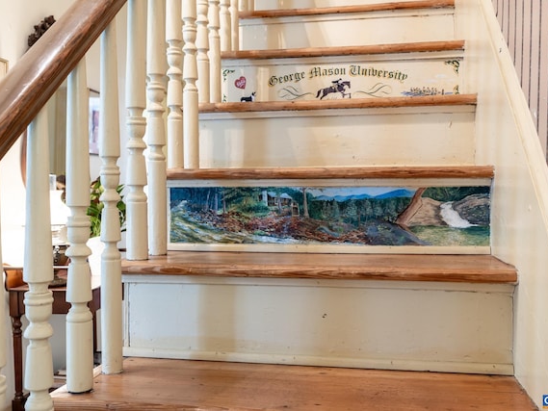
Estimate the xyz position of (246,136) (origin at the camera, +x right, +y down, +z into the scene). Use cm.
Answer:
(-8, -21, 158)

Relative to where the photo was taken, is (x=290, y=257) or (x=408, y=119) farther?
(x=408, y=119)

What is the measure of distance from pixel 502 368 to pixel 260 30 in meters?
1.54

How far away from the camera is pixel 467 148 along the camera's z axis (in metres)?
1.48

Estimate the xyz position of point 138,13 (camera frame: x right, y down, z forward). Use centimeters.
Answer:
(-29, -41, 110)

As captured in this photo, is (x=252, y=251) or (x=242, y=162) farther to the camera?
(x=242, y=162)

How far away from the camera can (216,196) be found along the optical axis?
1371 mm

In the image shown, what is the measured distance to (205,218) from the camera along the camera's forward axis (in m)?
1.38

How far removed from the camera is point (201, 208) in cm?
138

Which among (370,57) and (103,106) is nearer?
(103,106)

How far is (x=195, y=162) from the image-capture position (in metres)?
1.49

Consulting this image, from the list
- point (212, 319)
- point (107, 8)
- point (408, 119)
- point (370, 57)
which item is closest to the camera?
point (107, 8)

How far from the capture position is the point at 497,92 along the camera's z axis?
1.23m

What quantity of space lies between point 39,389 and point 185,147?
0.81 meters

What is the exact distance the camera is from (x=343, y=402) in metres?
0.91

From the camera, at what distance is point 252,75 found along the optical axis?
6.05 ft

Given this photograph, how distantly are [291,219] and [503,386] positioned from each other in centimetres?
61

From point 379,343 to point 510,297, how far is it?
0.28 m

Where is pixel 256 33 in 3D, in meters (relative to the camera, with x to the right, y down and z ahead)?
(-0.07, -0.69, 2.08)

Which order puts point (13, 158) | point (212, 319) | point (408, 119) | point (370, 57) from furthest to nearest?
point (13, 158), point (370, 57), point (408, 119), point (212, 319)

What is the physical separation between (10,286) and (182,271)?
1.87 metres

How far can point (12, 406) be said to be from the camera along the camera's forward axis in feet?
8.85

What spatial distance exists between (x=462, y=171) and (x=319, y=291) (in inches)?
18.4
